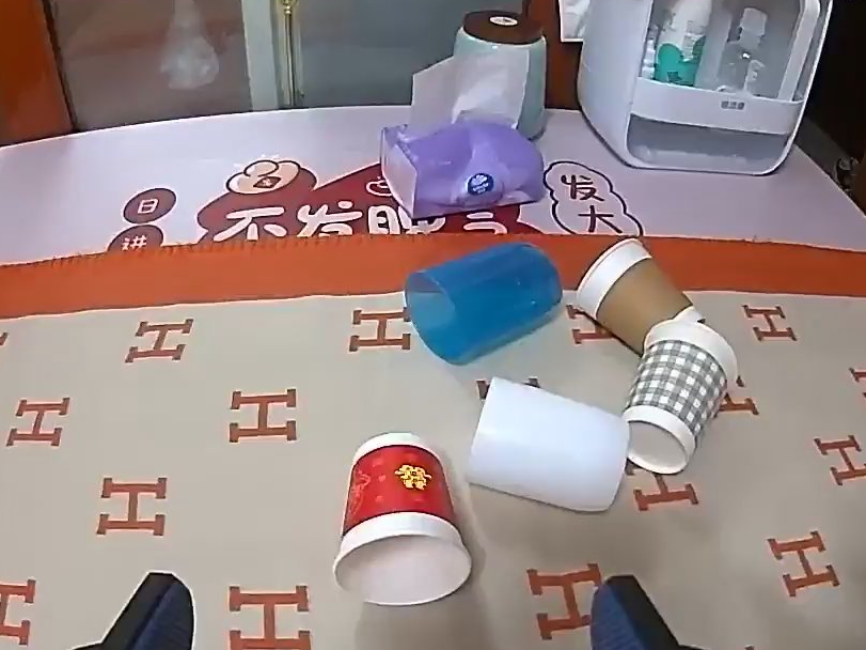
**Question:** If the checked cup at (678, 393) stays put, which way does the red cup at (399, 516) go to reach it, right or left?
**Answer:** right

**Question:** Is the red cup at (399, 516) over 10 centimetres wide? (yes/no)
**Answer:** no

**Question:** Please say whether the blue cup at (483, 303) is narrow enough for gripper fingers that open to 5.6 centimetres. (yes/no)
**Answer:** no

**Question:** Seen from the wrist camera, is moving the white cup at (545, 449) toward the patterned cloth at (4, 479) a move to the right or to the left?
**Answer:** left

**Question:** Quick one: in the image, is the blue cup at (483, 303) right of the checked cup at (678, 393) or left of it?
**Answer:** left

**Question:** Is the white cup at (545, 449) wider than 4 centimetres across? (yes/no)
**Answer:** yes

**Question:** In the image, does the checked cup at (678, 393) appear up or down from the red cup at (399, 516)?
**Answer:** up

